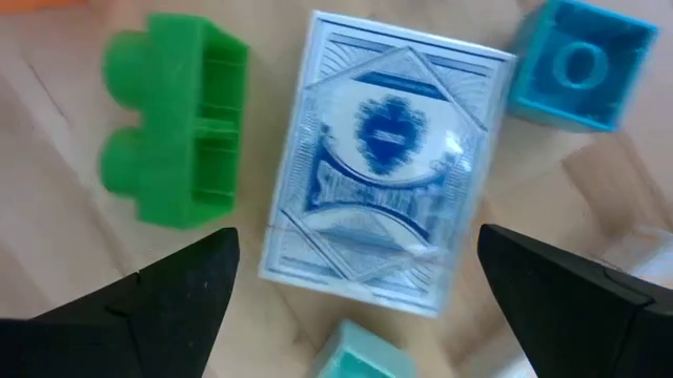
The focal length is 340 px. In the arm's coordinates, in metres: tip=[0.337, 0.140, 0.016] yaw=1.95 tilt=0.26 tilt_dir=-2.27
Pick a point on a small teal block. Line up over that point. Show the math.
Small teal block: at (580, 46)
Where the gripper would land: (369, 238)
Offset right in the picture ≈ 0.061 m
Offset up in the picture ≈ 0.061 m
Picture right, in the arm's axes = (cos(yaw), sin(yaw)) = (cos(1.95), sin(1.95)) = (-0.370, 0.929)
Picture up, in the arm's axes = (-sin(yaw), cos(yaw)) = (-0.929, -0.370)
Move = offset right · picture right + offset up · picture up = 0.061 · (-0.370, 0.929) + 0.061 · (-0.929, -0.370) = (-0.079, 0.034) m
Target = tip + move = (0.337, 0.140) + (-0.079, 0.034) = (0.258, 0.174) m
Distance to move = √((-0.079)² + 0.034²) = 0.086 m
Already lined up (within 0.02 m)? 0.086 ≥ 0.02, so no
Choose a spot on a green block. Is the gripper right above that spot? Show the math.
Green block: at (174, 64)
Where the gripper would land: (369, 238)
Offset right in the picture ≈ -0.057 m
Offset up in the picture ≈ 0.054 m
Picture right, in the arm's axes = (cos(yaw), sin(yaw)) = (cos(1.95), sin(1.95)) = (-0.370, 0.929)
Picture up, in the arm's axes = (-sin(yaw), cos(yaw)) = (-0.929, -0.370)
Move = offset right · picture right + offset up · picture up = -0.057 · (-0.370, 0.929) + 0.054 · (-0.929, -0.370) = (-0.029, -0.073) m
Target = tip + move = (0.337, 0.140) + (-0.029, -0.073) = (0.308, 0.067) m
Distance to move = √((-0.029)² + (-0.073)²) = 0.079 m
Lined up (within 0.02 m)? 0.079 ≥ 0.02, so no
